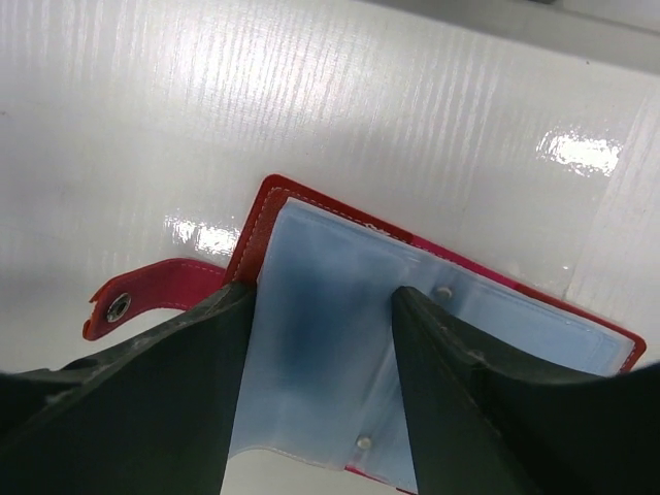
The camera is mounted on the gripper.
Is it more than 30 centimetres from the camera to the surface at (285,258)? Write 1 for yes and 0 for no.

0

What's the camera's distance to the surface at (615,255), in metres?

0.153 metres

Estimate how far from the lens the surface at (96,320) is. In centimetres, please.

12.7 centimetres

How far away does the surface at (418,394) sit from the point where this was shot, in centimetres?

11.0 centimetres

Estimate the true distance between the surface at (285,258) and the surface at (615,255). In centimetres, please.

12.6 centimetres

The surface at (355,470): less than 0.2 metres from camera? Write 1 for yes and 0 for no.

1

